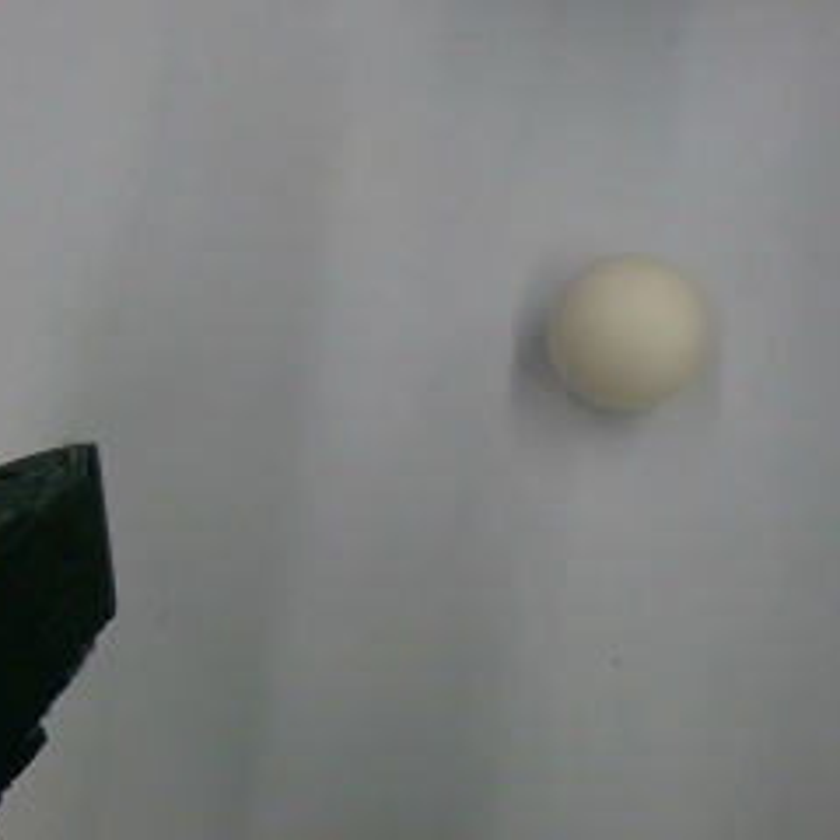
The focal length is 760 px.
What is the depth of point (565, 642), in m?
0.201
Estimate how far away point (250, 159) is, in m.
0.243
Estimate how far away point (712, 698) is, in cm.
19.4
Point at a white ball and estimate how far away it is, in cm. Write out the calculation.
Position in the image: (628, 330)
Edges: (572, 390), (683, 278)
Size in pixels = sqrt((683 - 572)^2 + (390 - 278)^2) = 158 px
Physical size: about 3.8 cm
Distance from the camera = focal length * physical size / size in pixels = 760 * 3.8 / 158 = 18.3 cm
